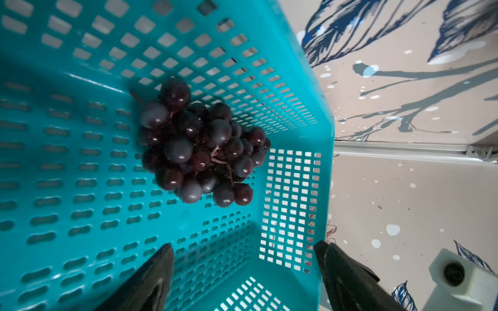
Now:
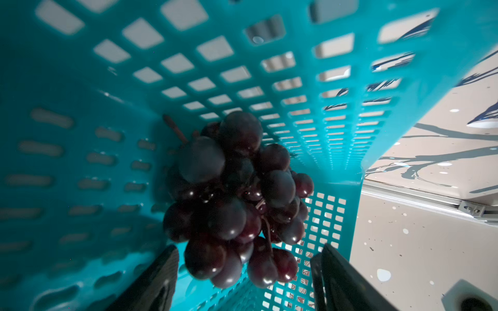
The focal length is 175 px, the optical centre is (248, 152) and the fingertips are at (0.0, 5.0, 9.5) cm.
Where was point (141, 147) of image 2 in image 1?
[120, 114]
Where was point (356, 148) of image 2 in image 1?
[293, 101]
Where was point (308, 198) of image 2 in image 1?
[288, 157]
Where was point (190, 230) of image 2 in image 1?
[159, 164]
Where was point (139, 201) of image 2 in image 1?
[125, 149]
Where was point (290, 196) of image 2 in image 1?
[226, 135]
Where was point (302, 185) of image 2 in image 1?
[254, 135]
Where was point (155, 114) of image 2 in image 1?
[126, 93]
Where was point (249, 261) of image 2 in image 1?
[213, 190]
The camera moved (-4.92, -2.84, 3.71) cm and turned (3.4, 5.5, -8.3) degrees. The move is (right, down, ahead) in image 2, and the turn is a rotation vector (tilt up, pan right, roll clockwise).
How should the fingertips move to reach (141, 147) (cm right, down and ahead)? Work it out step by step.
In image 1: (120, 114)
Lens distortion: small
Without the rotation = (120, 114) rotated by (-3.4, -5.5, 8.3) degrees = (101, 102)
Parallax in y = 102 - 147 = -45 px
Pixels from centre = 102 - 152 = -50 px
Depth = (focal length × move down - pixels from centre × move ahead) / parallax = (175 × (-2.84) - (-50) × 3.71) / (-45) = (-497 - (-185.5)) / (-45) = -311.5 / (-45) = 6.9 cm
Right of the camera = (x - centre x) × depth / focal length = (141 - 248) × 6.9 / 175 = -4.2 cm
Down from the camera = (y - centre y) × depth / focal length = (147 - 152) × 6.9 / 175 = -0.2 cm
From the fingertips = (right, down, depth) - fingertips = (-4.2, -0.2, 6.9) - (0.0, 5.0, 9.5) = (-4.2, -5.2, -2.6) cm
Between the fingers? no
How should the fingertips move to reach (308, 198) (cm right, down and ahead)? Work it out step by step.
In image 1: (288, 157)
Lens distortion: small
Without the rotation = (288, 157) rotated by (-3.4, -5.5, 8.3) degrees = (269, 172)
Parallax in x = 269 - 308 = -39 px
Pixels from centre = 269 - 248 = 21 px
Depth = (focal length × move right - pixels from centre × move ahead) / parallax = (175 × (-4.92) - 21 × 3.71) / (-39) = (-861 - 77.91) / (-39) = -938.91 / (-39) = 24.1 cm
Right of the camera ≈ 8.4 cm
Down from the camera ≈ 6.0 cm
From the fingertips = (right, down, depth) - fingertips = (8.4, 6.0, 24.1) - (0.0, 5.0, 9.5) = (8.4, 1.0, 14.6) cm
Between the fingers? no
